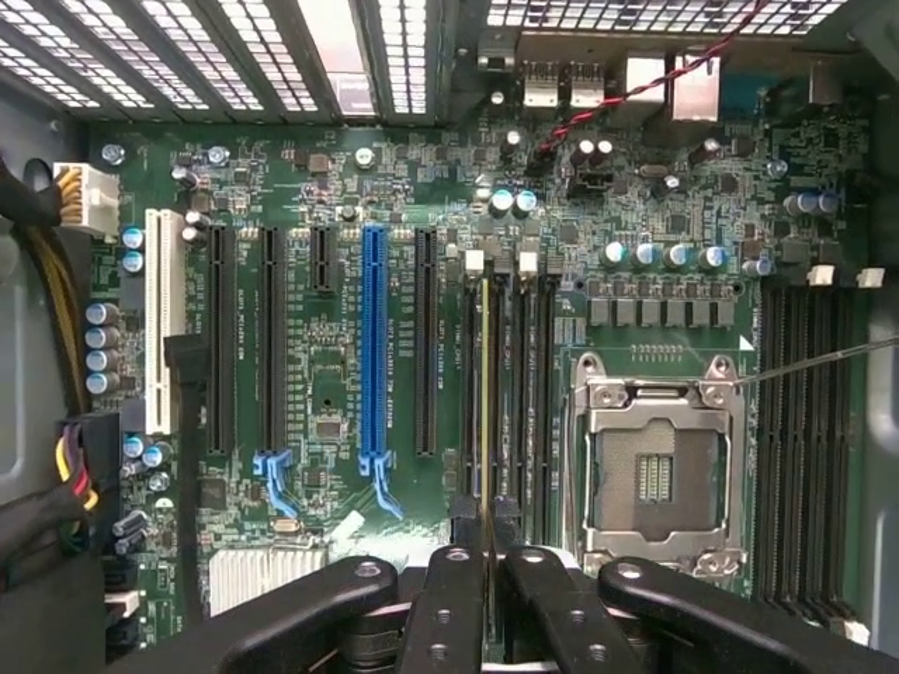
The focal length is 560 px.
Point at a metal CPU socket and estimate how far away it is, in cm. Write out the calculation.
Location: (656, 471)
Endpoints: (578, 464), (745, 464)
Apparent size = 745 − 578 = 167 px
True size ≈ 7.1 cm
Depth = focal length × true size ÷ apparent size = 560 × 7.1 ÷ 167 = 23.8 cm
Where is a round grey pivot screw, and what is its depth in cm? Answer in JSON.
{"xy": [368, 570], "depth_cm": 10.0}
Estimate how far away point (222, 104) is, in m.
0.204
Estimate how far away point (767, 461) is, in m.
0.227
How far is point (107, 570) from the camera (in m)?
0.220
